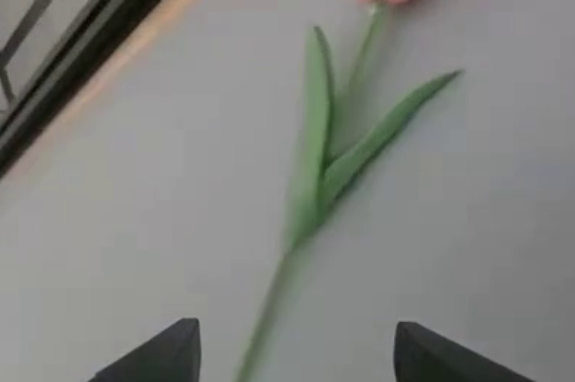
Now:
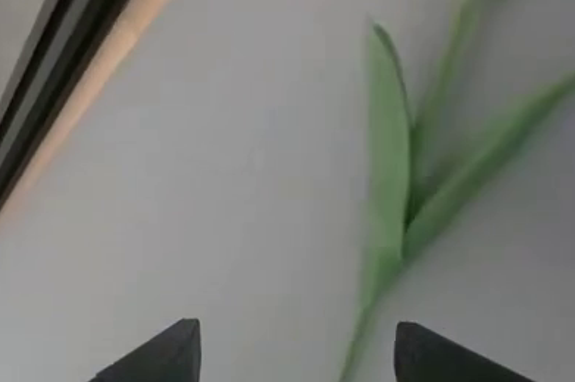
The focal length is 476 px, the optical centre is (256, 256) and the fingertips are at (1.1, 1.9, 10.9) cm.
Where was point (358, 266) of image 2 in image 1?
[283, 218]
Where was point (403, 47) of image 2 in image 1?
[334, 42]
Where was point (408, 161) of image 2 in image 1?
[325, 131]
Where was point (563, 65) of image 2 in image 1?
[435, 70]
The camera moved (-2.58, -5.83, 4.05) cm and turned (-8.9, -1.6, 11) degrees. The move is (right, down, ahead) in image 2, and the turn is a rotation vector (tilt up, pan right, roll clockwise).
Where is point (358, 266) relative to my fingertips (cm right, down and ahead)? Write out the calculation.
Match in image 1: (283, 218)
Lens distortion: small
Corrected for the turn = (283, 218) rotated by (8.9, 1.6, -11) degrees = (282, 136)
Disparity in y = 136 - 266 = -130 px
Pixels from centre = 136 - 256 = -120 px
Depth = (focal length · move down - pixels from centre · move ahead) / disparity = (476 · (-5.83) - (-120) · 4.05) / (-130) = (-2775.08 - (-486)) / (-130) = -2289.08 / (-130) = 17.6 cm
Right of the camera = (x - centre x) · depth / focal length = (358 - 256) · 17.6 / 476 = 3.8 cm
Down from the camera = (y - centre y) · depth / focal length = (266 - 256) · 17.6 / 476 = 0.4 cm
Offset = (right, down, depth) - fingertips = (3.8, 0.4, 17.6) - (1.1, 1.9, 10.9) = (2.7, -1.5, 6.7) cm
If I closed now, would that point be between the fingertips? no
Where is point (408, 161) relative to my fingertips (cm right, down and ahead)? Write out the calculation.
Match in image 1: (325, 131)
Lens distortion: small
Corrected for the turn = (325, 131) rotated by (8.9, 1.6, -11) degrees = (309, 34)
Disparity in y = 34 - 161 = -127 px
Pixels from centre = 34 - 256 = -222 px
Depth = (focal length · move down - pixels from centre · move ahead) / disparity = (476 · (-5.83) - (-222) · 4.05) / (-127) = (-2775.08 - (-899.1)) / (-127) = -1875.98 / (-127) = 14.8 cm
Right of the camera = (x - centre x) · depth / focal length = (408 - 256) · 14.8 / 476 = 4.7 cm
Down from the camera = (y - centre y) · depth / focal length = (161 - 256) · 14.8 / 476 = -3.0 cm
Offset = (right, down, depth) - fingertips = (4.7, -3.0, 14.8) - (1.1, 1.9, 10.9) = (3.6, -4.9, 3.9) cm
If I closed now, would that point be between the fingertips? no
